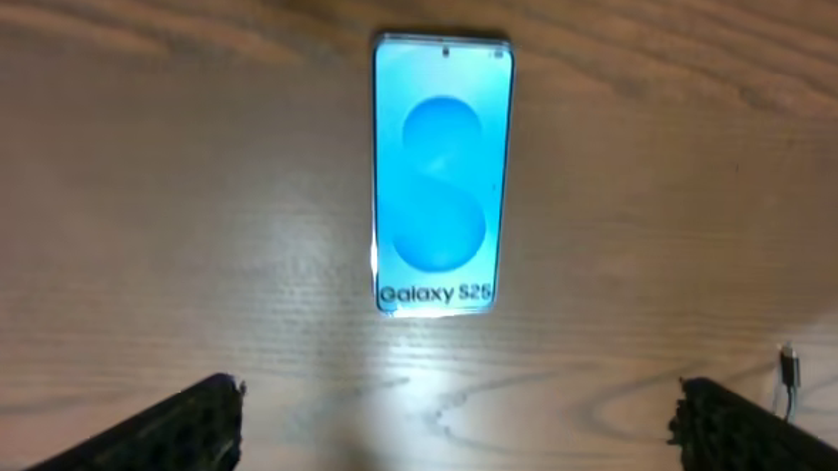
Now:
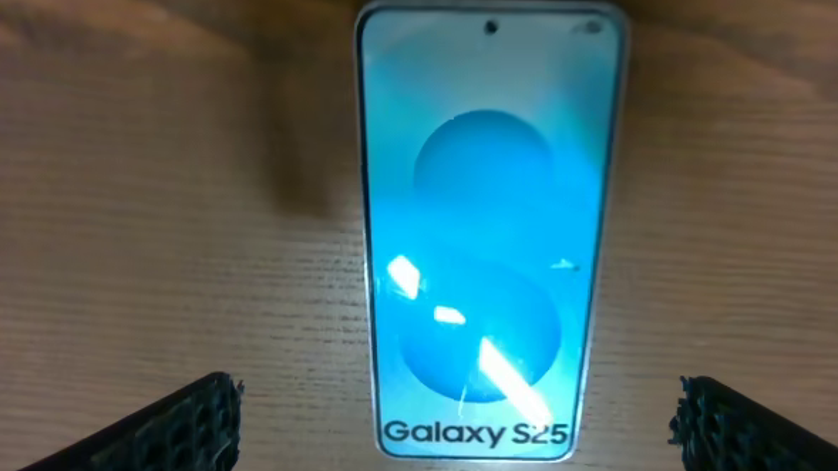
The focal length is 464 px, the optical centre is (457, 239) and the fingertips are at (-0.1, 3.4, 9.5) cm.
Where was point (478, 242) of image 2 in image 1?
[437, 172]
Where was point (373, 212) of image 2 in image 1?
[378, 155]
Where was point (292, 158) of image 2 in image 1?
[329, 125]
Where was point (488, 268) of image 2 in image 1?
[443, 188]
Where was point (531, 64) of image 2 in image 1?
[467, 72]
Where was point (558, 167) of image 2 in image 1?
[481, 128]
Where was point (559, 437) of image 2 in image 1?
[486, 294]
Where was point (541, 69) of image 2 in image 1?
[472, 74]
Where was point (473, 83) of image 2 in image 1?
[436, 81]
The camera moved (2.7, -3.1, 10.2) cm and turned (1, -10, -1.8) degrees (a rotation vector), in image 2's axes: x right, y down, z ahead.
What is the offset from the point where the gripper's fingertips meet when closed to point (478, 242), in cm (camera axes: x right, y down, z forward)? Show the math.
Match in image 1: (437, 172)
Lens distortion: small
Corrected for the turn = (437, 172) rotated by (-1, 10, 1.8) degrees = (520, 180)
Disparity in y = 180 - 242 = -62 px
Pixels from centre = 180 - 239 = -59 px
Depth = (focal length * move down - pixels from centre * move ahead) / disparity = (464 * (-3.1) - (-59) * 10.2) / (-62) = (-1438.4 - (-601.8)) / (-62) = -836.6 / (-62) = 13.5 cm
Right of the camera = (x - centre x) * depth / focal length = (478 - 457) * 13.5 / 464 = 0.6 cm
Down from the camera = (y - centre y) * depth / focal length = (242 - 239) * 13.5 / 464 = 0.1 cm
From the fingertips = (right, down, depth) - fingertips = (0.6, 0.1, 13.5) - (-0.1, 3.4, 9.5) = (0.7, -3.3, 4.0) cm
Between the fingers? no
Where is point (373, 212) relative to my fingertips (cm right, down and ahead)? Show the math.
Match in image 1: (378, 155)
Lens distortion: small
Corrected for the turn = (378, 155) rotated by (-1, 10, 1.8) degrees = (462, 163)
Disparity in x = 462 - 373 = 89 px
Pixels from centre = 462 - 457 = 5 px
Depth = (focal length * move right - pixels from centre * move ahead) / disparity = (464 * 2.7 - 5 * 10.2) / 89 = (1252.8 - 51) / 89 = 1201.8 / 89 = 13.5 cm
Right of the camera = (x - centre x) * depth / focal length = (373 - 457) * 13.5 / 464 = -2.4 cm
Down from the camera = (y - centre y) * depth / focal length = (212 - 239) * 13.5 / 464 = -0.8 cm
From the fingertips = (right, down, depth) - fingertips = (-2.4, -0.8, 13.5) - (-0.1, 3.4, 9.5) = (-2.3, -4.2, 4.0) cm
Between the fingers? no
